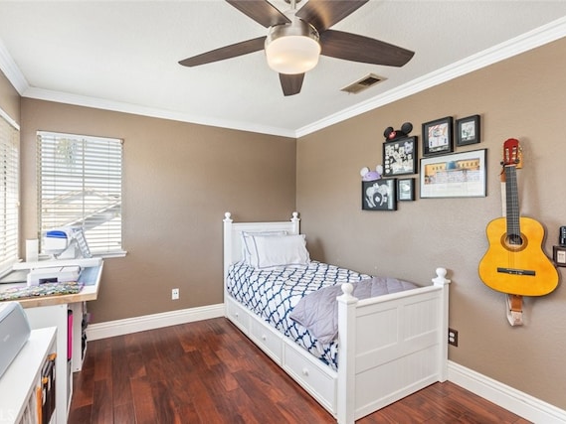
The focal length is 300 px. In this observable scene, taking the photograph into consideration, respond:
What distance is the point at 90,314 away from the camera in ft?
9.46

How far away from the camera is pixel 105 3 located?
1560 mm

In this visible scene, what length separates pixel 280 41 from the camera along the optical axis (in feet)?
4.19

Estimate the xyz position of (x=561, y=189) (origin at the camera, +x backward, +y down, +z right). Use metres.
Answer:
(-1.84, -0.14, 1.65)

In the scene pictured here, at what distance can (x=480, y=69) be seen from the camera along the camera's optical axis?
7.19 feet

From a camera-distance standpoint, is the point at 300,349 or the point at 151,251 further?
the point at 151,251

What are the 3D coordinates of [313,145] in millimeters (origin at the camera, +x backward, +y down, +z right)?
(-3876, -865, 394)

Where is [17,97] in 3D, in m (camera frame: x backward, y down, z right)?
(-2.51, -1.01, -2.35)

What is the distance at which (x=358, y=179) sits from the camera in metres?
3.19

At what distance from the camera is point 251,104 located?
3095mm

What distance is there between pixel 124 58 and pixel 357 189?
2.40 meters

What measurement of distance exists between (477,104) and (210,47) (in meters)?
1.95

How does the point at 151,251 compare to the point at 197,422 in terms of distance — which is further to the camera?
the point at 151,251

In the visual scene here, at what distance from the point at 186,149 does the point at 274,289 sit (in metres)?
1.94

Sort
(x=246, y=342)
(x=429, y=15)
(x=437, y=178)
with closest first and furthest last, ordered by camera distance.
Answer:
1. (x=429, y=15)
2. (x=437, y=178)
3. (x=246, y=342)

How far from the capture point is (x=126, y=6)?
1.58m

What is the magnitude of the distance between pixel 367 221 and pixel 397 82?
1.31m

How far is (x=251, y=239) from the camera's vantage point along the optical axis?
3.40 m

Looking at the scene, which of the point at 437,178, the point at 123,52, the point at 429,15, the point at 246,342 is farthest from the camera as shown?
the point at 246,342

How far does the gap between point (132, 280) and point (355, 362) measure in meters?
2.40

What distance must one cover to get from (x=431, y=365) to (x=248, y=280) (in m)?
1.69

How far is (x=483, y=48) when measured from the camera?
2074mm
